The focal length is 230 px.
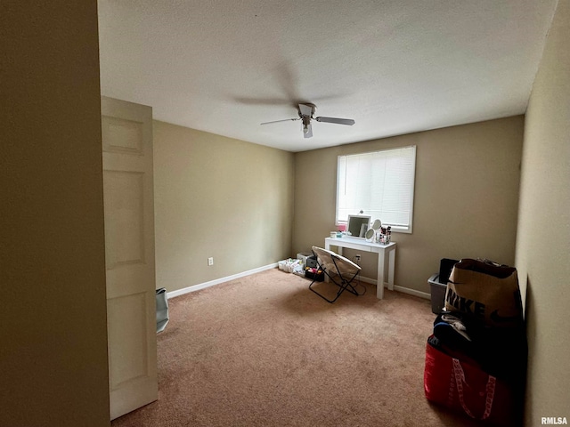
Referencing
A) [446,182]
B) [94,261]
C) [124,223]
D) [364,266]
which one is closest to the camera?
[94,261]

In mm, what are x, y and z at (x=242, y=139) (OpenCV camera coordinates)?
(-699, -1228, 3793)

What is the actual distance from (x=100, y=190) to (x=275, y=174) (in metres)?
3.78

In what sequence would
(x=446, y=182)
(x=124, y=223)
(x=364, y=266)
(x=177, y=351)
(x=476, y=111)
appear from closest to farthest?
1. (x=124, y=223)
2. (x=177, y=351)
3. (x=476, y=111)
4. (x=446, y=182)
5. (x=364, y=266)

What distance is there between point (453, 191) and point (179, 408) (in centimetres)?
357

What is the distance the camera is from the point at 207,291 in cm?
337

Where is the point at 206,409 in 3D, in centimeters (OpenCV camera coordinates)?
(-51, 128, 150)

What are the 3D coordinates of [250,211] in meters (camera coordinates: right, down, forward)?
(-0.61, -0.04, 4.09)

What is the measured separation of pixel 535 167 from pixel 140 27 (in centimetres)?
268

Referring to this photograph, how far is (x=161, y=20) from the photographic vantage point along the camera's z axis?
1.29 m

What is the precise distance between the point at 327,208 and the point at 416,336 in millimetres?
2466

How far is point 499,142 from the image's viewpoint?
8.69 feet

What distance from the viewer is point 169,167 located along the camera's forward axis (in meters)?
3.08

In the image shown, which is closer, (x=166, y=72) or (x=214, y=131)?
(x=166, y=72)

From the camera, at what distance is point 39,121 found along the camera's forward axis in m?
0.64

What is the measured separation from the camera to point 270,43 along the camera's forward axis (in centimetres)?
146

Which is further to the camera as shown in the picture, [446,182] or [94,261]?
[446,182]

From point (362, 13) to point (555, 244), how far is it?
4.70ft

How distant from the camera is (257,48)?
1506 millimetres

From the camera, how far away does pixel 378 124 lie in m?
2.94

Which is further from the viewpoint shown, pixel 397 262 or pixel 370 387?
pixel 397 262

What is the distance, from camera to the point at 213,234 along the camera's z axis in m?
3.59

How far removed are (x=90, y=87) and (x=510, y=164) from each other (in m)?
3.66
